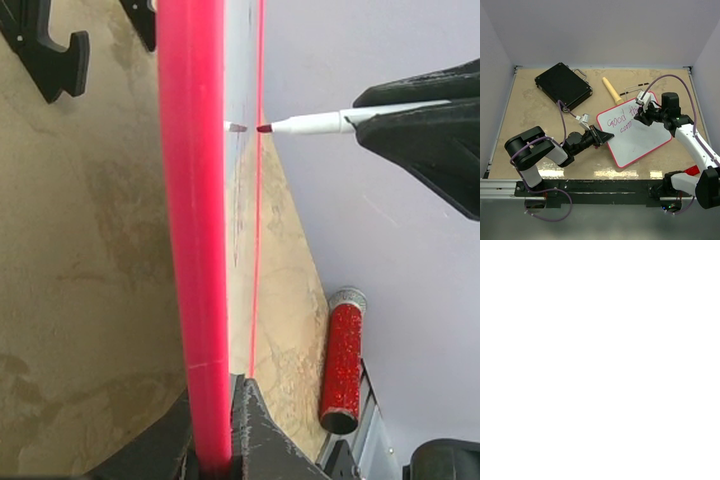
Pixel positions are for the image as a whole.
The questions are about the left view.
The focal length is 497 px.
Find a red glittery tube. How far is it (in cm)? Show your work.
Position in the image: (342, 362)
Edge pixels: (324, 360), (361, 362)
Size in the image = √((361 - 324)² + (362 - 360)²) = 37 px
Physical size ≈ 4.2 cm
Depth = focal length × physical size / size in the image = 497 × 4.2 / 37 = 56.4 cm
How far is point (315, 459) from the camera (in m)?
0.481
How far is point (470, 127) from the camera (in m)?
0.197
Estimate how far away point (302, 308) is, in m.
0.561
